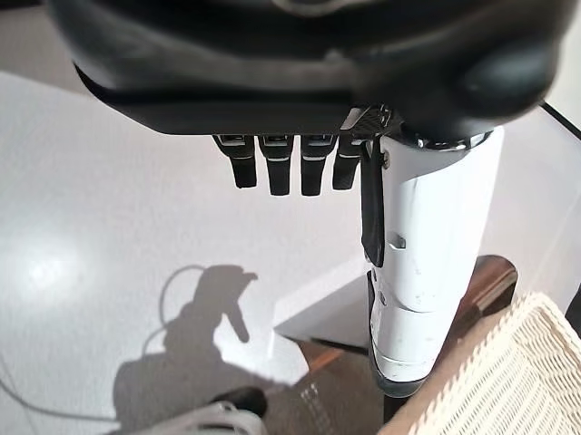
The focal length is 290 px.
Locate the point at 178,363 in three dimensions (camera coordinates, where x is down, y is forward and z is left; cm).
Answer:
(30.4, 59.6, 24.2)

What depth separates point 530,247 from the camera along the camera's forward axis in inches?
41.98

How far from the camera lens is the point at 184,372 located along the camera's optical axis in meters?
0.594

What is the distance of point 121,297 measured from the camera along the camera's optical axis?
2.003 feet

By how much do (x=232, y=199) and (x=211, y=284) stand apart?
0.689ft

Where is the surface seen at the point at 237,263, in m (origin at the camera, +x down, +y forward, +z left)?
(0.117, 0.692, 0.144)

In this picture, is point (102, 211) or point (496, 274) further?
point (102, 211)

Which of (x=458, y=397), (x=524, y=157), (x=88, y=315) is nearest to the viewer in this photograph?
(x=458, y=397)

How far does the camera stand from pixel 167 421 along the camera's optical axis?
558mm

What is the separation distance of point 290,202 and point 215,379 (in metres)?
0.435

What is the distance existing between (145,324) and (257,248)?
0.279 meters

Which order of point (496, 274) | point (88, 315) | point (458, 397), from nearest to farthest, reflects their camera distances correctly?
point (458, 397)
point (496, 274)
point (88, 315)

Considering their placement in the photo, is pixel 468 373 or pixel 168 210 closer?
pixel 468 373

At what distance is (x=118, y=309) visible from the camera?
1.977 ft

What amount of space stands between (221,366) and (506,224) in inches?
41.49

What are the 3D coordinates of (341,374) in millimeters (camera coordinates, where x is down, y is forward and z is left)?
(364, 665, -97)

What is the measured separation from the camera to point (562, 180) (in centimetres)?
124.7

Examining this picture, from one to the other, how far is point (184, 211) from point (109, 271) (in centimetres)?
19.6

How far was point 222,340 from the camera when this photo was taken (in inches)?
24.80

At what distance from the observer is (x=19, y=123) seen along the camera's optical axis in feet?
2.187

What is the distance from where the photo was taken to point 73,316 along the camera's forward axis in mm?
581

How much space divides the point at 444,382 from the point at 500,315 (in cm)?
12.0

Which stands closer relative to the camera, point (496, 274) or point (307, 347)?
point (496, 274)
